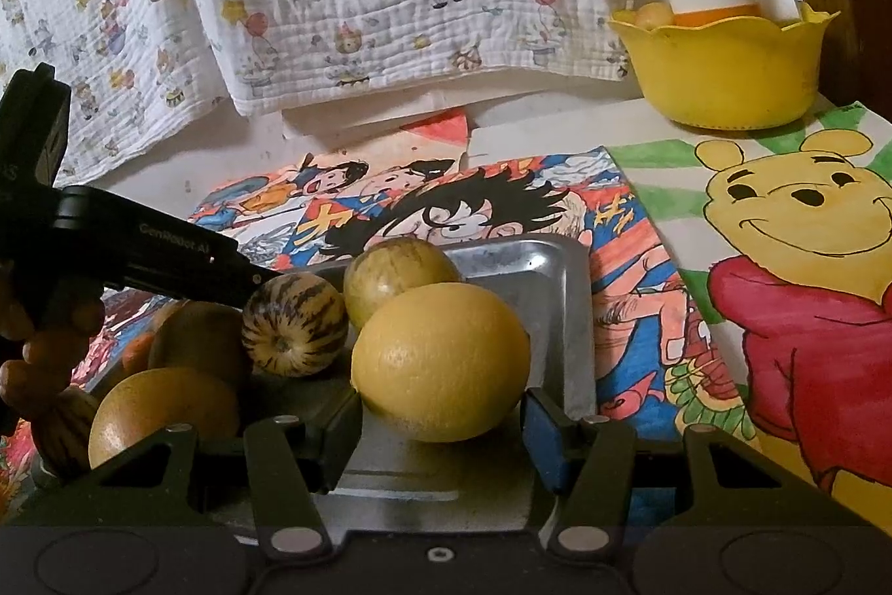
In this picture, how far from the camera is the large yellow fruit located at column 440, row 360?
(A) 14 cm
(B) 7 cm
-> (A) 14 cm
Edge to edge, how wide is the large yellow fruit located at column 440, row 360?
(A) 11 cm
(B) 1 cm
(C) 5 cm
(D) 3 cm
-> (C) 5 cm
The metal tray located at column 396, row 484 and the yellow bowl located at column 742, row 73: which is further from the camera?
(A) the yellow bowl
(B) the metal tray
-> (A) the yellow bowl
